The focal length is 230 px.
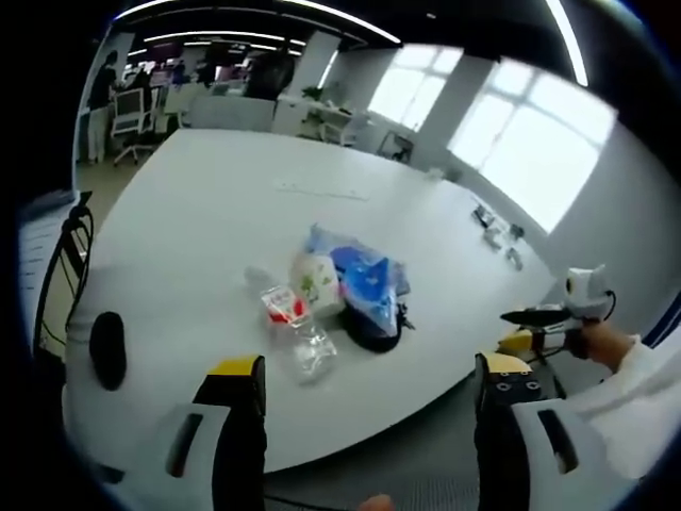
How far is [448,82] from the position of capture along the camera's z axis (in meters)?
2.347

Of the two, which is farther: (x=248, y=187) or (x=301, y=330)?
(x=248, y=187)

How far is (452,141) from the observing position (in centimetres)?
254.6

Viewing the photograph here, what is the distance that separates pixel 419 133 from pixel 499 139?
4.182 ft

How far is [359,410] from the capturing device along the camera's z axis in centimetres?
24.9

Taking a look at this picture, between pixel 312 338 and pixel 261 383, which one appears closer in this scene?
pixel 261 383

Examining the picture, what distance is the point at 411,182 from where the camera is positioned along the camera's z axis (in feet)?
3.653

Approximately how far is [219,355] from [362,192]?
25.95 inches

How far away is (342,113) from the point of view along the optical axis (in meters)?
2.817

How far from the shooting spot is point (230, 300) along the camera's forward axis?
0.285m

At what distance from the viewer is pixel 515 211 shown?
2065 millimetres

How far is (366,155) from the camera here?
1180 millimetres

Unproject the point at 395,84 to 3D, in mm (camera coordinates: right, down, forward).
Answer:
(590, -3301, 3217)

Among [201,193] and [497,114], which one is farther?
[497,114]

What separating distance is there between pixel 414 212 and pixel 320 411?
72.5 cm

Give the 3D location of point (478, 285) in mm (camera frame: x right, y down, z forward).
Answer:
(345, 70, 616)

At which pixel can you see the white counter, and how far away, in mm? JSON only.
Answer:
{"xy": [213, 213], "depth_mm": 390}

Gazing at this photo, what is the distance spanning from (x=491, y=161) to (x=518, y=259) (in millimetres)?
1872
